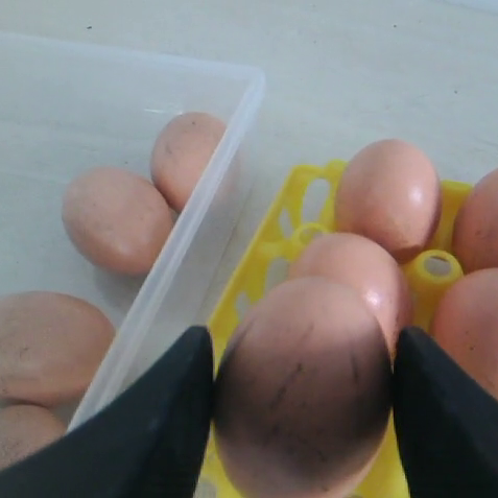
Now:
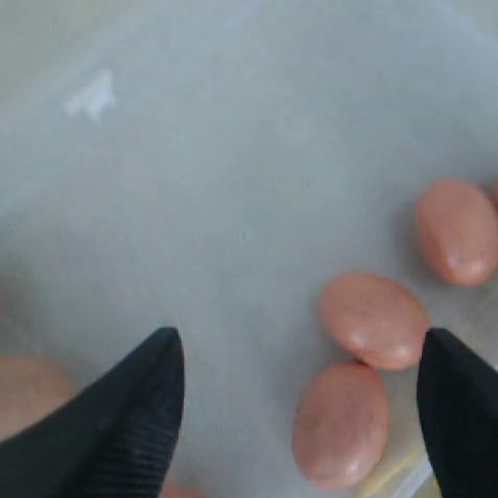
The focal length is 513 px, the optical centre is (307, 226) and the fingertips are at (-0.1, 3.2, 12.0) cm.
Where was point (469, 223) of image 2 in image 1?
[117, 200]
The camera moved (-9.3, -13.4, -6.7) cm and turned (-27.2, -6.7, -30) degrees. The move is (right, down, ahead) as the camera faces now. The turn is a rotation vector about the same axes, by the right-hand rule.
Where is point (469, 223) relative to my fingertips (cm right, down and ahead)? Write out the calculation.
Same point in image 1: (117, 200)
Lens distortion: small
Corrected for the turn = (117, 200) rotated by (27.2, 6.7, 30) degrees = (265, -152)
Shift in y = -152 − 223 = -375 px
Pixels from centre = -152 − 226 = -378 px
Depth = (focal length × move down − pixels from centre × move ahead) ÷ shift = (513 × (-13.4) − (-378) × (-6.7)) ÷ (-375) = (-6874.2 − 2532.6) ÷ (-375) = -9406.8 ÷ (-375) = 25.1 cm
Right of the camera = (x − centre x) × depth ÷ focal length = (469 − 307) × 25.1 ÷ 513 = 7.9 cm
Down from the camera = (y − centre y) × depth ÷ focal length = (223 − 226) × 25.1 ÷ 513 = -0.1 cm
From the fingertips = (right, down, depth) − fingertips = (7.9, -0.1, 25.1) − (-0.1, 3.2, 12.0) = (8.0, -3.3, 13.1) cm
Would the fingertips close on that exact spot? no
